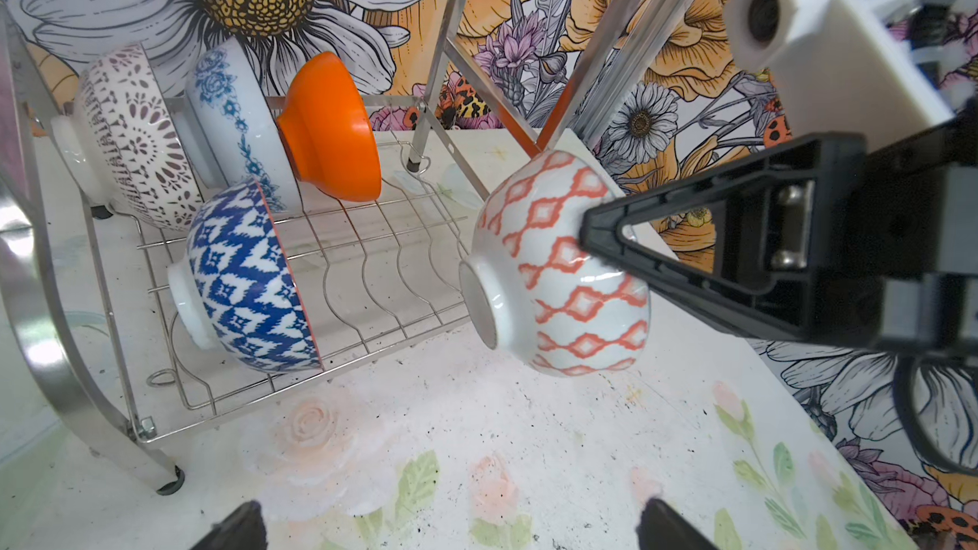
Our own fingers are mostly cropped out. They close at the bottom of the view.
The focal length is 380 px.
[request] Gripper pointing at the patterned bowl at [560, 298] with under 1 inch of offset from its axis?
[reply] Nope
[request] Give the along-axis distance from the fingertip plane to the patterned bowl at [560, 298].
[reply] Roughly 8.3 centimeters ahead of the tips.
